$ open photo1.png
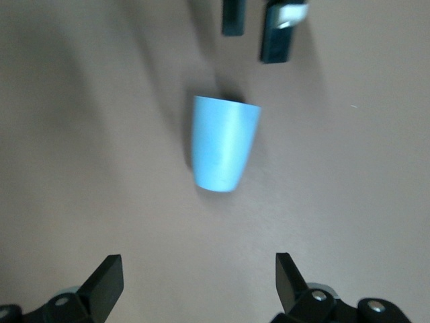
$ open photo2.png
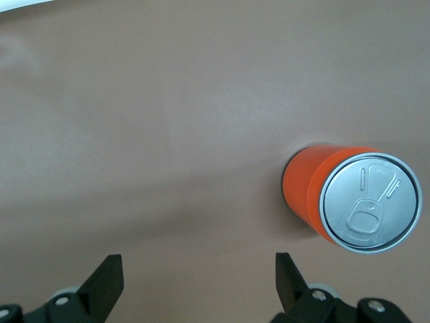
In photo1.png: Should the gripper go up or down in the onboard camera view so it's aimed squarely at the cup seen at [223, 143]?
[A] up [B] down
A
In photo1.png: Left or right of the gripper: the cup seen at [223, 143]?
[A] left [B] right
B
